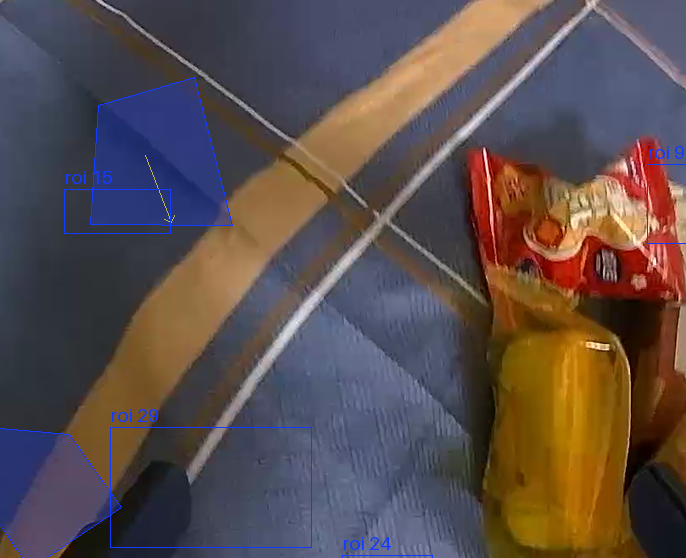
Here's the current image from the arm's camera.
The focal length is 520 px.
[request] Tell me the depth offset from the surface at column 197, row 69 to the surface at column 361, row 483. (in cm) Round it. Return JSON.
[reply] {"estimate_cm": -4}
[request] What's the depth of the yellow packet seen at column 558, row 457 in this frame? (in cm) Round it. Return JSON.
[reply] {"estimate_cm": 14}
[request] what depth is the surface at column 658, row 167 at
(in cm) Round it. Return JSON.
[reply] {"estimate_cm": 18}
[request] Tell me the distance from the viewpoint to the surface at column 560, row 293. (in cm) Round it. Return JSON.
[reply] {"estimate_cm": 17}
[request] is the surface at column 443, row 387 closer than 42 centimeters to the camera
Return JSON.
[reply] {"estimate": true}
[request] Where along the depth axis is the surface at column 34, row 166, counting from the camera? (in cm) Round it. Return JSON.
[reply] {"estimate_cm": 17}
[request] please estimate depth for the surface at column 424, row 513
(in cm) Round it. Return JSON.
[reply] {"estimate_cm": 16}
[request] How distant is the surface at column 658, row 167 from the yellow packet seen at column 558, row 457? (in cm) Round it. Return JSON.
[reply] {"estimate_cm": 13}
